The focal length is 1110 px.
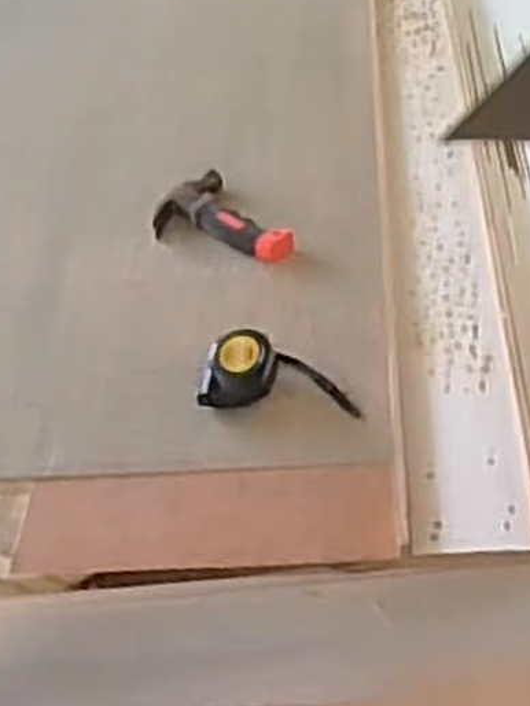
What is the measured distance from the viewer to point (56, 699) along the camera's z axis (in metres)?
1.577

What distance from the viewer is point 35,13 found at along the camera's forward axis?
145.2 centimetres

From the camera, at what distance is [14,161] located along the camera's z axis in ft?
4.038

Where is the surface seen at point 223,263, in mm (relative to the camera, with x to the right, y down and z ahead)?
(-41, -89, 1091)

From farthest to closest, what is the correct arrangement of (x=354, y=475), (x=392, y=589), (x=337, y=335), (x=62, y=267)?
1. (x=392, y=589)
2. (x=62, y=267)
3. (x=337, y=335)
4. (x=354, y=475)

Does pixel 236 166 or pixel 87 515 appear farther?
pixel 236 166

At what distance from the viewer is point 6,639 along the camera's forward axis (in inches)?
51.09

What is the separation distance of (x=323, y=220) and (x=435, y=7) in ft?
1.479

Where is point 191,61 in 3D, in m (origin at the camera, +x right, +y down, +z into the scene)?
(-0.090, -0.351, 1.316)

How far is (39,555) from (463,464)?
1.077 ft

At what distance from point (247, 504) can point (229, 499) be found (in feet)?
0.054

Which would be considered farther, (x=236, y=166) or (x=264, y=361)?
(x=236, y=166)

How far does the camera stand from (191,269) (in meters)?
1.093

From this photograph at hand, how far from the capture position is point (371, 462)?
908 millimetres

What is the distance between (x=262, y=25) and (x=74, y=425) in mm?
636

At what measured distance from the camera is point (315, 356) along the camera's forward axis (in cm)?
97.7

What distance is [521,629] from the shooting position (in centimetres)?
143.0

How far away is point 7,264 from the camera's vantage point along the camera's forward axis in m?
1.130

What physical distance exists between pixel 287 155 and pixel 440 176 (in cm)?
18.3

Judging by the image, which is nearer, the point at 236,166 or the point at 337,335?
the point at 337,335

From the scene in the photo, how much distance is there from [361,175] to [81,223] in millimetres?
294

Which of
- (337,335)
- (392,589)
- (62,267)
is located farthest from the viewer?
(392,589)

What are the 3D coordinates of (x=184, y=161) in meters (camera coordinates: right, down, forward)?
(-0.088, -0.209, 1.203)
